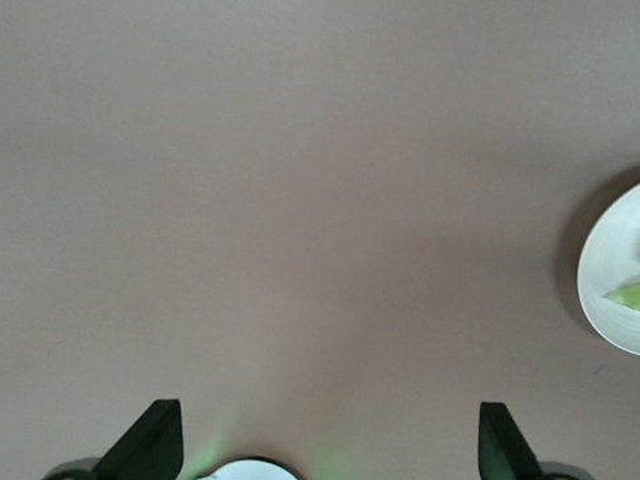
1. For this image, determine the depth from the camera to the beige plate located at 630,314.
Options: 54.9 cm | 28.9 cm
54.9 cm
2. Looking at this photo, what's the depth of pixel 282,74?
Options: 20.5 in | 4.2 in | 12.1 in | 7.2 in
20.5 in
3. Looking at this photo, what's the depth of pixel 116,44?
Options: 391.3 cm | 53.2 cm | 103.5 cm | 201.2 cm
53.2 cm
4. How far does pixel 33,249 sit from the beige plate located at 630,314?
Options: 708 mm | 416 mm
708 mm
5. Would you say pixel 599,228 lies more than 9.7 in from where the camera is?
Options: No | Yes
Yes
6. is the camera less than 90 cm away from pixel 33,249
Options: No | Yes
Yes
